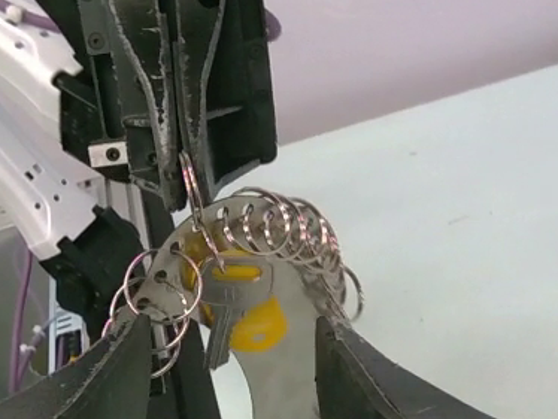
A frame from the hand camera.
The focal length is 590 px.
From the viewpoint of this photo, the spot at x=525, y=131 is 78.0 cm away.
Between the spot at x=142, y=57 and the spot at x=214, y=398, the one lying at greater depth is the spot at x=214, y=398.
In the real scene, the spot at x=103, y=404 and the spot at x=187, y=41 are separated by 14.2 cm, point to point.
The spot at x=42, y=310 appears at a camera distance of 66.8 cm.
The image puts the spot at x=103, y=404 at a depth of 9.1 cm.
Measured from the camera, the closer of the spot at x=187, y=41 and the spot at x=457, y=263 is the spot at x=187, y=41.
